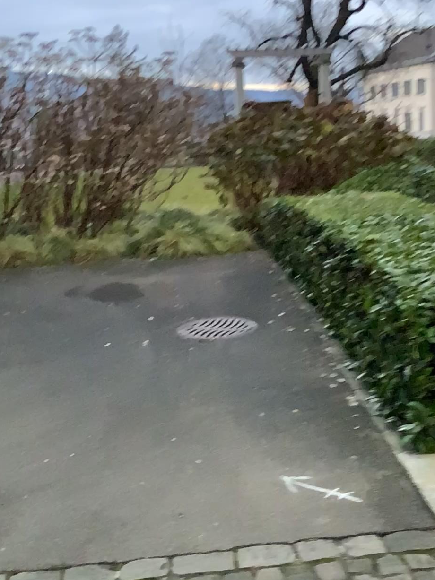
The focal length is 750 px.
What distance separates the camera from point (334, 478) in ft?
10.4

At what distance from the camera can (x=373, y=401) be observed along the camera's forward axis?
154 inches

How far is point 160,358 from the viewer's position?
4.98 meters

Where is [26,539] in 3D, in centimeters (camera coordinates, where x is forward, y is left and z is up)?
(287, 71, -93)

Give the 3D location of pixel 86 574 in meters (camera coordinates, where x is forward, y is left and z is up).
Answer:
(2.63, 0.45, -0.97)

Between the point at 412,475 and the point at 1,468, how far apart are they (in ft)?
6.01

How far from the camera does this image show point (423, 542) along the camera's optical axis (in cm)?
267

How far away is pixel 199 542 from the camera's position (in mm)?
2771

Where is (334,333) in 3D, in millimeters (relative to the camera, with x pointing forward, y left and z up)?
(4842, -757, -281)

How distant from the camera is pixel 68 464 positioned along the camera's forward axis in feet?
11.4

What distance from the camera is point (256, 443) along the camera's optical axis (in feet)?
11.7

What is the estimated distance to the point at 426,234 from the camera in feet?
15.0

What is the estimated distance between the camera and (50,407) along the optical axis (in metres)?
4.22
